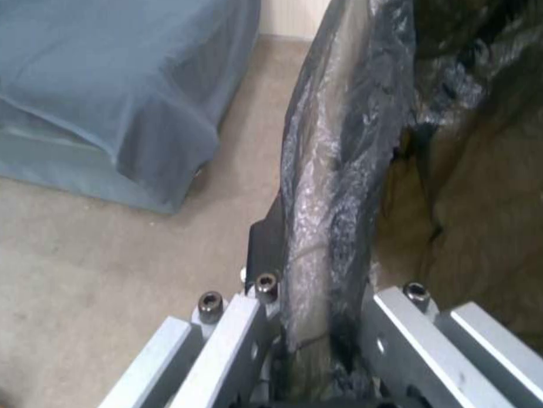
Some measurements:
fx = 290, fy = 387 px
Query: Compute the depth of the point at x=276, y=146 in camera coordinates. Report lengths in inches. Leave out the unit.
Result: 32.8
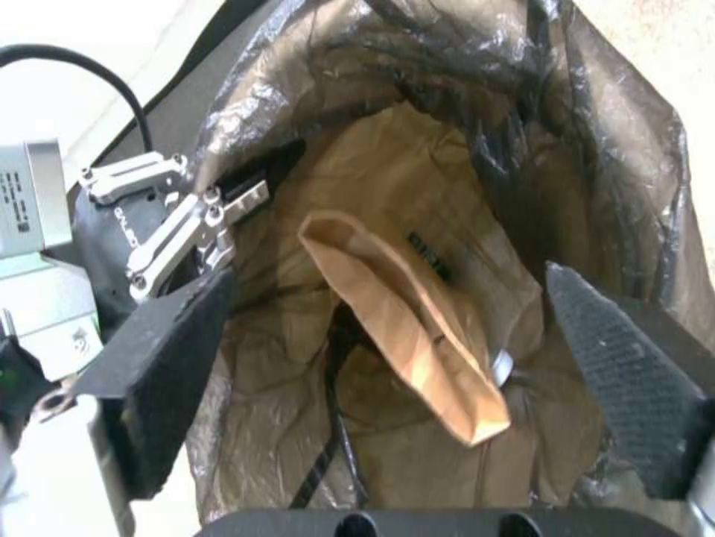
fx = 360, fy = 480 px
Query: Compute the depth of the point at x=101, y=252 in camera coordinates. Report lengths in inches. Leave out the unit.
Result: 8.2
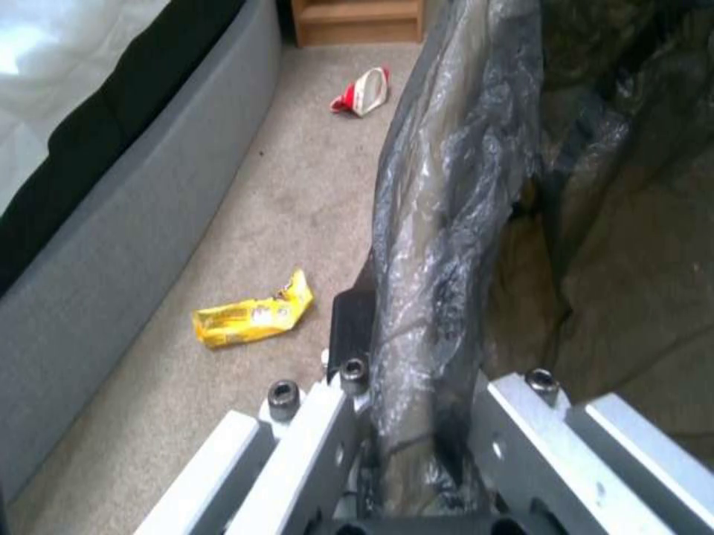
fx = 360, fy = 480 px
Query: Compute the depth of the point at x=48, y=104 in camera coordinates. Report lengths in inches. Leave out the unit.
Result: 16.0
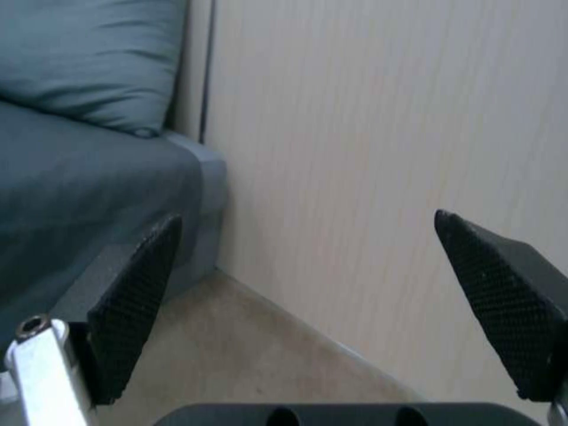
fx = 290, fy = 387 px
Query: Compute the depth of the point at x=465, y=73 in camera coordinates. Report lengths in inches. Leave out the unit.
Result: 21.5
